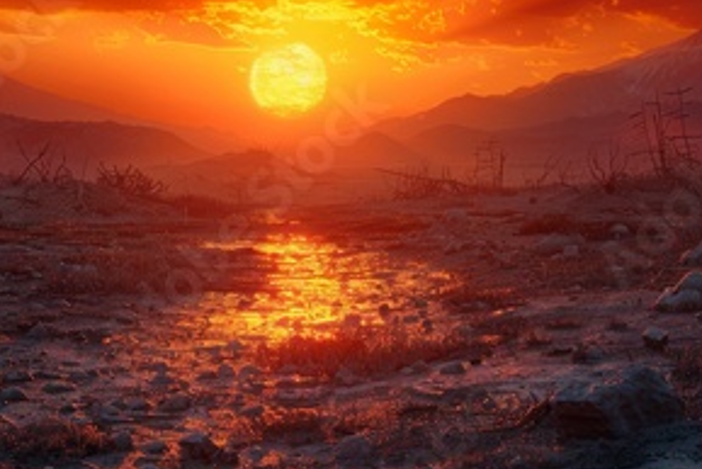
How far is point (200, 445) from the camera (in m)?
6.621
